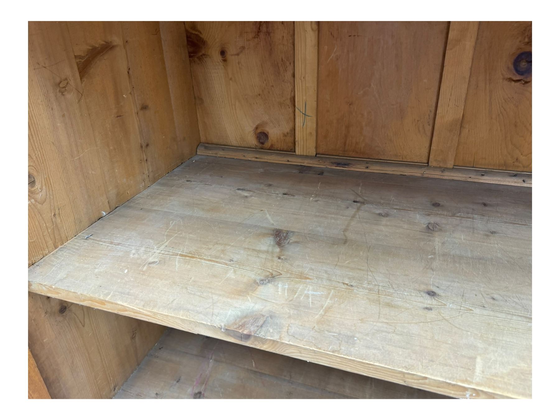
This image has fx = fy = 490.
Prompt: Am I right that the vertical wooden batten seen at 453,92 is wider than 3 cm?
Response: Yes

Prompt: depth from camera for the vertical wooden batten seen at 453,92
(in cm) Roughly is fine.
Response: 90

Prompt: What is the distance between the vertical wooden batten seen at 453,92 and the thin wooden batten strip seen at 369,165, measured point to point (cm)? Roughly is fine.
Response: 21

